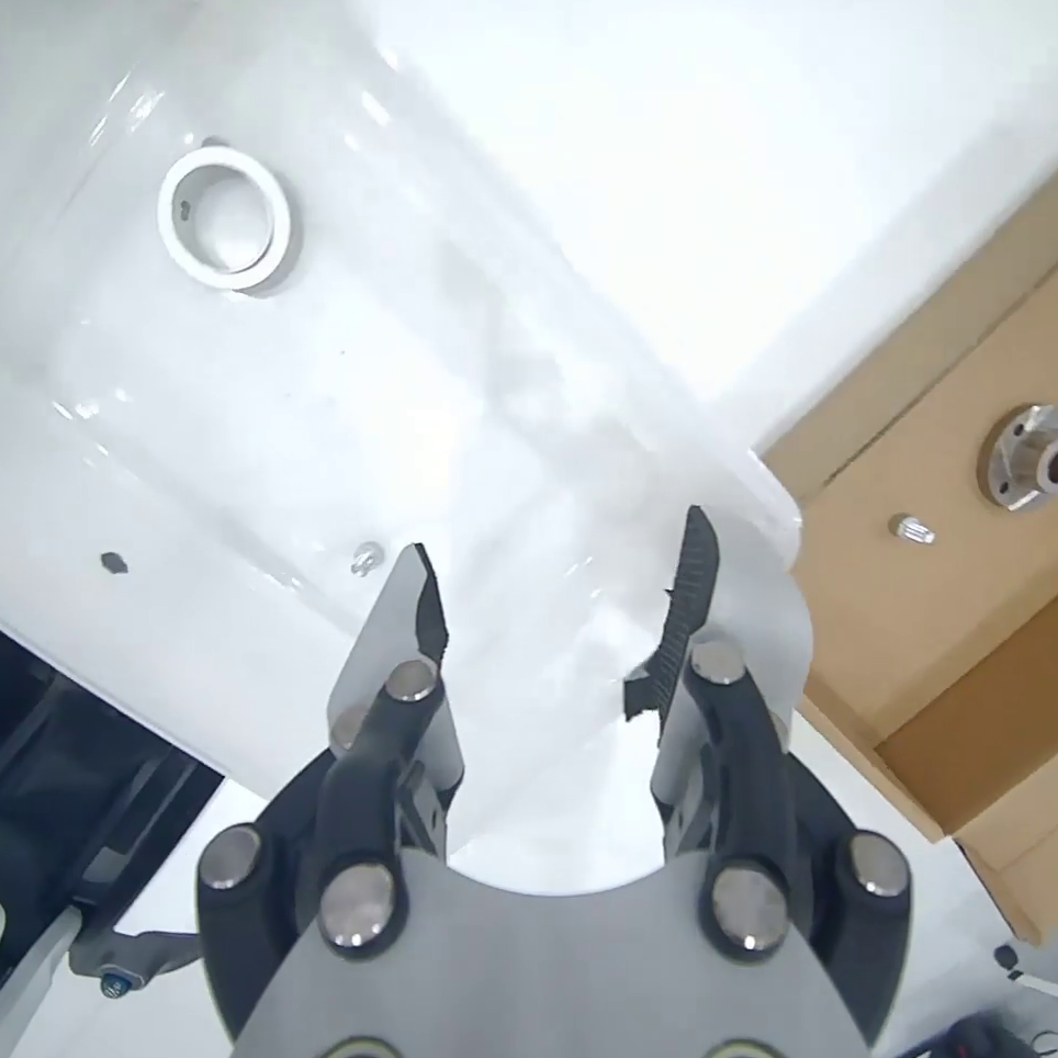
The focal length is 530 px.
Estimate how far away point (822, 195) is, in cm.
23.0
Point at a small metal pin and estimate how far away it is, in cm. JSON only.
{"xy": [910, 530], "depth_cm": 28.1}
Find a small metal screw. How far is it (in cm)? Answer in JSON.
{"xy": [366, 562], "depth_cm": 26.3}
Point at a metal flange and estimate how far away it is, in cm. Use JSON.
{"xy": [1030, 457], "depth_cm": 25.9}
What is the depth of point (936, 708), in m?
0.32
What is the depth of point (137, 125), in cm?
19.4
